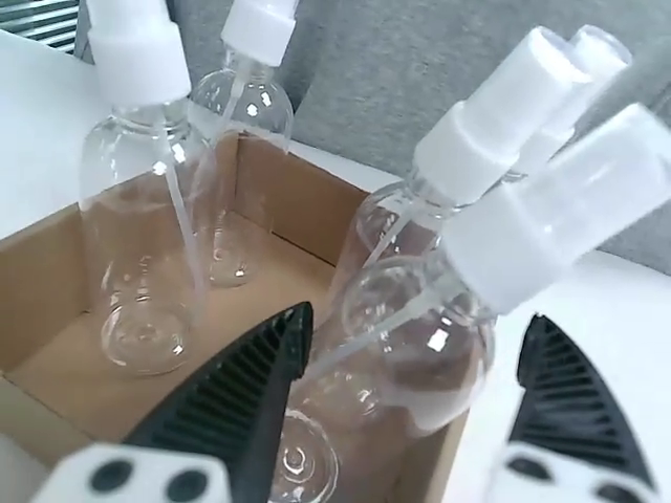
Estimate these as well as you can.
**Please compare pixel column 268, row 107 and pixel column 361, row 41 and say which is nearer to the camera.
(A) pixel column 268, row 107
(B) pixel column 361, row 41**
(A) pixel column 268, row 107

**Please compare pixel column 60, row 268 and pixel column 413, row 27 and say which is nearer to the camera.
(A) pixel column 60, row 268
(B) pixel column 413, row 27**
(A) pixel column 60, row 268

**Please compare pixel column 263, row 25 and pixel column 289, row 282 and say which is nearer to the camera.
(A) pixel column 263, row 25
(B) pixel column 289, row 282**
(A) pixel column 263, row 25

**Please compare pixel column 190, row 176 and the grey fabric backdrop near column 419, row 63 and say which is nearer to the camera.
(A) pixel column 190, row 176
(B) the grey fabric backdrop near column 419, row 63**
(A) pixel column 190, row 176

